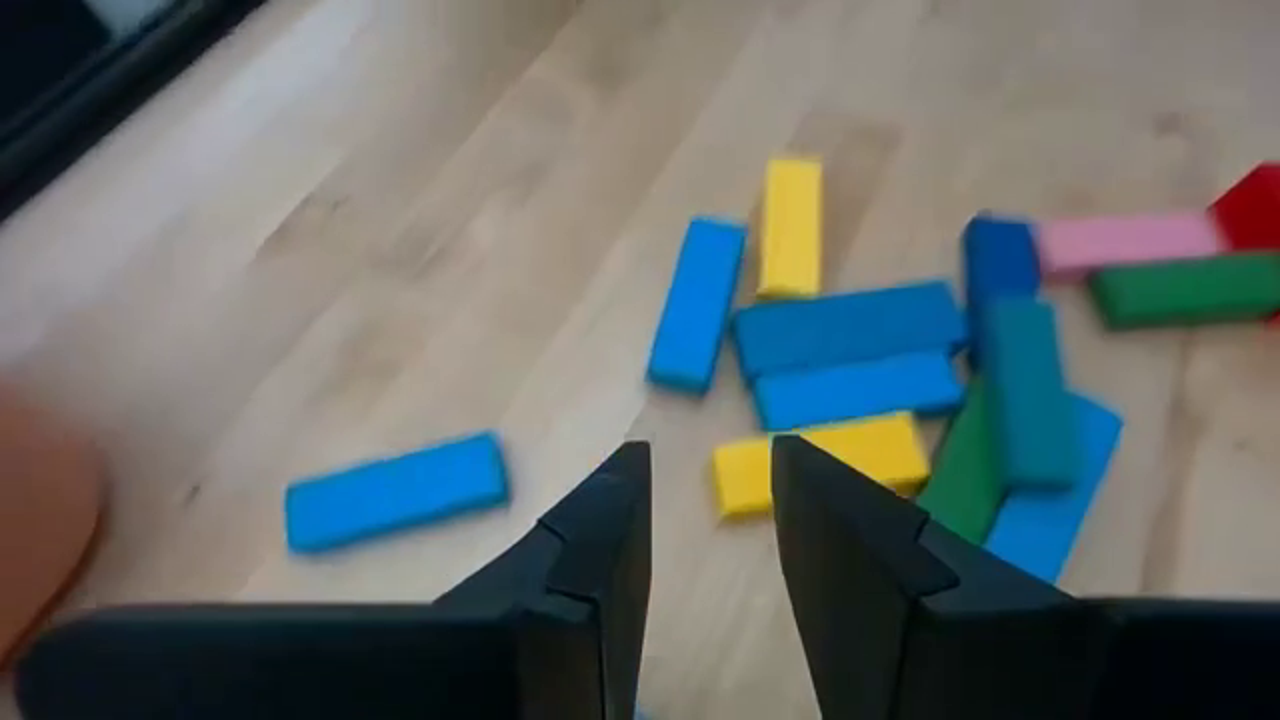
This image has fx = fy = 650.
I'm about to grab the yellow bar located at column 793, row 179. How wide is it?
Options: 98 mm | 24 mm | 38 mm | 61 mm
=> 24 mm
